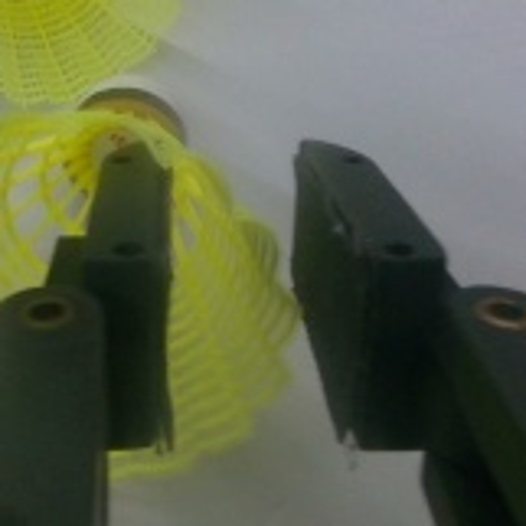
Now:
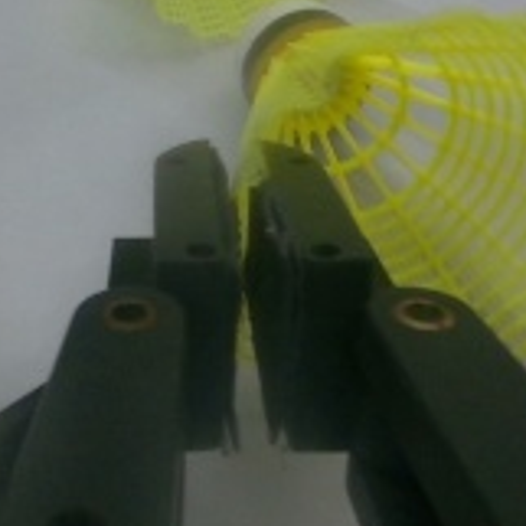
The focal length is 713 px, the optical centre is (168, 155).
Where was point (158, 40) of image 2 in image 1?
out of view
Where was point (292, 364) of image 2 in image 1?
on the gripper
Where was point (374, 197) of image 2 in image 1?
hidden
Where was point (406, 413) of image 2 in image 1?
on the gripper
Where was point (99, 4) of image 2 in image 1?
out of view
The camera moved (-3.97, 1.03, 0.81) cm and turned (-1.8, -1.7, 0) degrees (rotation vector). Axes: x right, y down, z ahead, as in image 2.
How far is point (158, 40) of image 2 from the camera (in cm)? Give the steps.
Match in image 1: out of view, so can't triangulate
Estimated depth ~ 17.9 cm
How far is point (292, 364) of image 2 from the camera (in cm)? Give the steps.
Match in image 1: it moves with the camera, so can't triangulate
Estimated depth ~ 7.5 cm
